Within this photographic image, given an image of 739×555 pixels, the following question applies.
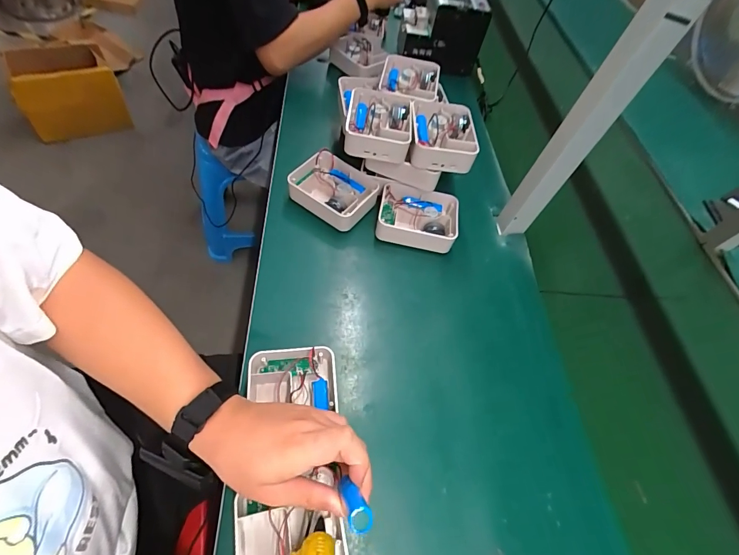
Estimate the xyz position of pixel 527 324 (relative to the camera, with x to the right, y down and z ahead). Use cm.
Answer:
(25.4, 7.5, 58.9)

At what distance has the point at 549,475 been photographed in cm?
44.9

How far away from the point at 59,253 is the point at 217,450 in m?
0.24

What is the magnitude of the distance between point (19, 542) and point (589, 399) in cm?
64.6

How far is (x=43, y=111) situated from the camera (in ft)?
4.37

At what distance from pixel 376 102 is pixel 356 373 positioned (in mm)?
411

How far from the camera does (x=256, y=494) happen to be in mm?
318

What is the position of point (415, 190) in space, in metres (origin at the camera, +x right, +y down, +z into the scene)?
(0.077, -0.147, 0.618)

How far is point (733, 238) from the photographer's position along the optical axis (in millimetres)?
685

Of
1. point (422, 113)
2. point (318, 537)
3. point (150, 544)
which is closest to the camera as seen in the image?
point (318, 537)

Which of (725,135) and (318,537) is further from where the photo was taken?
(725,135)

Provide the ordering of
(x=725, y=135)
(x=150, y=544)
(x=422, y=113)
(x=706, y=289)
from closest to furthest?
(x=150, y=544)
(x=422, y=113)
(x=706, y=289)
(x=725, y=135)

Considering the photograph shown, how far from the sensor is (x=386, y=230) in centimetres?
57.5

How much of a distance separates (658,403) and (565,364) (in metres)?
0.13

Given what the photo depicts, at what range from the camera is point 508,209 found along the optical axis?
2.025ft

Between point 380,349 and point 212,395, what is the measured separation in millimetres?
229

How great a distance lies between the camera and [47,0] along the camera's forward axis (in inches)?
65.39

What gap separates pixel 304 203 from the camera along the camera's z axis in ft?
1.96

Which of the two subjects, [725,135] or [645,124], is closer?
[645,124]

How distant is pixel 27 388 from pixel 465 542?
43.5 centimetres

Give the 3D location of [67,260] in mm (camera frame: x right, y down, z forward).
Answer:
(-295, -16, 358)

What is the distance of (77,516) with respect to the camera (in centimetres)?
32.2
